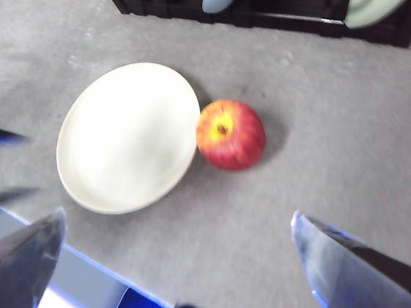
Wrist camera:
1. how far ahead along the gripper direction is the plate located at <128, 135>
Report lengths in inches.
12.1
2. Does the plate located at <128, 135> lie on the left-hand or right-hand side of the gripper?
left
